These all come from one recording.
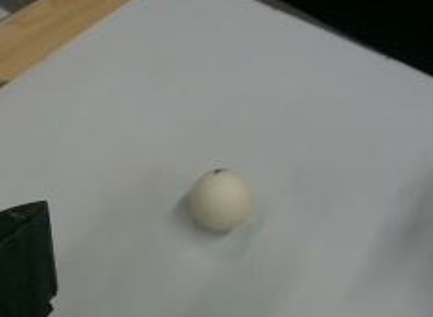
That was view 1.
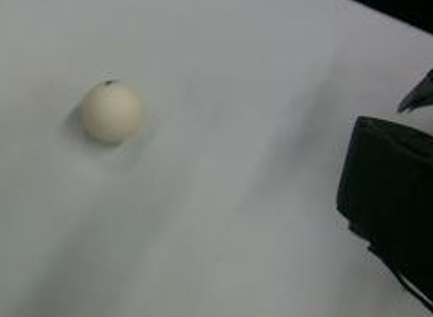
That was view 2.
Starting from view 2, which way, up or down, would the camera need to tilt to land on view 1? up
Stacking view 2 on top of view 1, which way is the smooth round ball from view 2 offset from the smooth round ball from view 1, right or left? left
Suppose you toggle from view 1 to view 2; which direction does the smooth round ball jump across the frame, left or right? left
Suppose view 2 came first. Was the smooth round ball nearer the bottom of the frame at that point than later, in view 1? no
